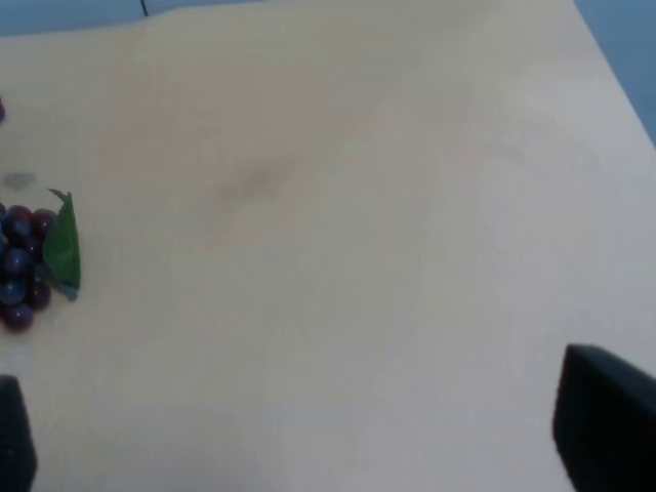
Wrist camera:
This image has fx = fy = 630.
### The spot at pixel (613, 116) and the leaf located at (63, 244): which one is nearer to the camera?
the leaf located at (63, 244)

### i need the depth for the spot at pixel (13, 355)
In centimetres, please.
40.6 cm

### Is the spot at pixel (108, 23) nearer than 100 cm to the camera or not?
yes

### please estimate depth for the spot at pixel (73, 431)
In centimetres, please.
37.7 cm

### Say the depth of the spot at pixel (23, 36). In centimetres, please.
59.8 cm

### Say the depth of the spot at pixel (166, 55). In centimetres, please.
57.5 cm

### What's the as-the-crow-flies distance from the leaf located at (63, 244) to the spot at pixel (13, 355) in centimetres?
7.7 cm

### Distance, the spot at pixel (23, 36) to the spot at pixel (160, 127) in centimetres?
19.6 cm

